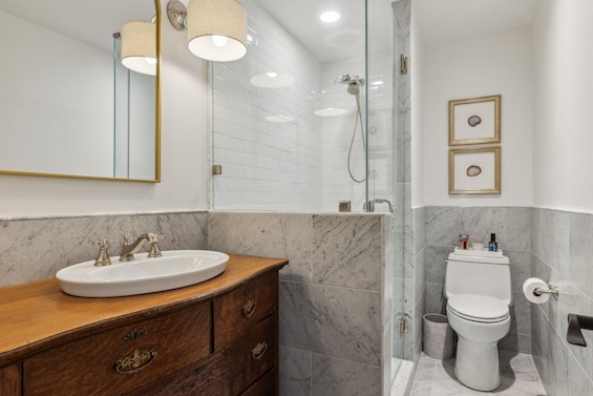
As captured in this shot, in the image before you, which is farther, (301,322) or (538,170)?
(538,170)

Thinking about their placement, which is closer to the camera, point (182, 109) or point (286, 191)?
point (182, 109)

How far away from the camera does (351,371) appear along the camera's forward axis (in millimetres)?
1414

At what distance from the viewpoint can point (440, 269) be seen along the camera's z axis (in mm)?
2925

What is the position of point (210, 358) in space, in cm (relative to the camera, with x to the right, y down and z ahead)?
(-26, 48, 98)

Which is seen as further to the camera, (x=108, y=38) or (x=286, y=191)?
(x=286, y=191)

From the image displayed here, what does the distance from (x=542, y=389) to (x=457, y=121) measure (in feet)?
6.76

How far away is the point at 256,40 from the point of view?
197cm

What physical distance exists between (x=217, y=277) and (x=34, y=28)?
1.01 meters

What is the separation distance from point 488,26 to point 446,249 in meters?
1.87

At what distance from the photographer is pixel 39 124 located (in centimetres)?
109

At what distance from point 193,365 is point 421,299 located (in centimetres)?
221

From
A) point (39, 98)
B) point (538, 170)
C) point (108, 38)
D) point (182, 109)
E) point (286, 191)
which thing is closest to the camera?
point (39, 98)

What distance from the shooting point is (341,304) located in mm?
1428

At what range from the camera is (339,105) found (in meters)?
1.99

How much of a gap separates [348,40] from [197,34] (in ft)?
2.70

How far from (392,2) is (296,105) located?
1.13m

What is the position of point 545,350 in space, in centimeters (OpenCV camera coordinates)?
(159, 98, 216)

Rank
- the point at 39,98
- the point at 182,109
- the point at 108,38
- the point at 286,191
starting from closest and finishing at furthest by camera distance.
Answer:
1. the point at 39,98
2. the point at 108,38
3. the point at 182,109
4. the point at 286,191

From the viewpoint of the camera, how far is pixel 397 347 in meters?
2.23

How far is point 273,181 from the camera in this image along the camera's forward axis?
2.01m

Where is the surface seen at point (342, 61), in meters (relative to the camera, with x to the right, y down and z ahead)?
(0.26, -0.78, 1.94)

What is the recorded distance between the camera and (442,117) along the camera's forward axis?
299cm
